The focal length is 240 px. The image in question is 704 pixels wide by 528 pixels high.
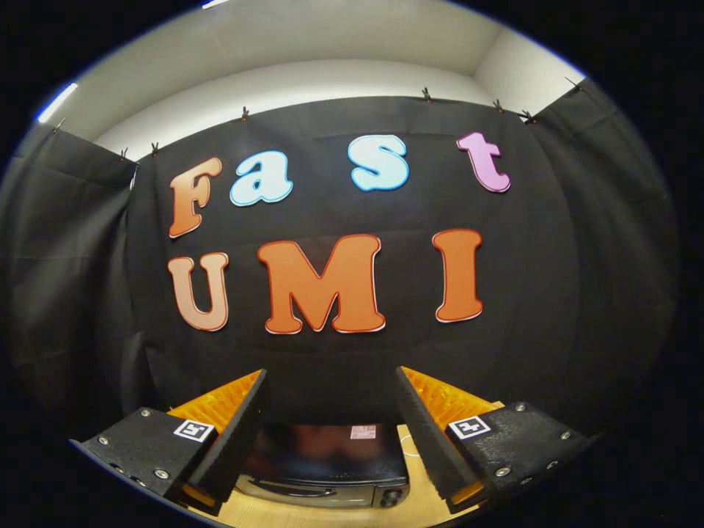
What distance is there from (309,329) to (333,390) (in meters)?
0.224

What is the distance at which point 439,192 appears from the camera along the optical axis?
64.6 cm

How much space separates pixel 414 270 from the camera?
2.043ft

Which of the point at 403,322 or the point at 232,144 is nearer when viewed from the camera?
the point at 403,322

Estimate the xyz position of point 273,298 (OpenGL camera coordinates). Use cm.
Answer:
(-21.8, -10.8, -63.6)

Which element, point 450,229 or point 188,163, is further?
point 188,163

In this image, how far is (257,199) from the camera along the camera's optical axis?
67.8cm

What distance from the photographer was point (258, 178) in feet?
2.254

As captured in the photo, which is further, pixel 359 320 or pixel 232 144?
pixel 232 144

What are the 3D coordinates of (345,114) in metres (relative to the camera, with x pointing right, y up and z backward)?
(-0.010, 0.615, -0.705)

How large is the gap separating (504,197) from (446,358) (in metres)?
0.593

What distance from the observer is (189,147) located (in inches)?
29.31

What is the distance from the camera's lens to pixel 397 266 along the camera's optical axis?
626 mm

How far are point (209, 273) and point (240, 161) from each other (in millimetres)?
458

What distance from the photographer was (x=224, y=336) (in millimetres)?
646

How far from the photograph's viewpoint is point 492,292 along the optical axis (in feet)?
1.981

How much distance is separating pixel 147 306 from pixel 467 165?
1298 millimetres

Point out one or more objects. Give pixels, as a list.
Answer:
- toaster oven [323,469]
- table [419,469]
